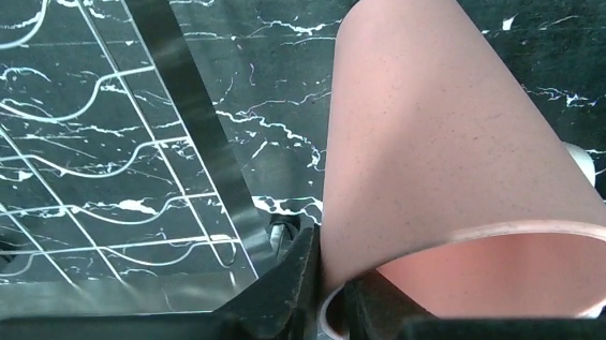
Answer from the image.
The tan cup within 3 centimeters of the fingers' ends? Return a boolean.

false

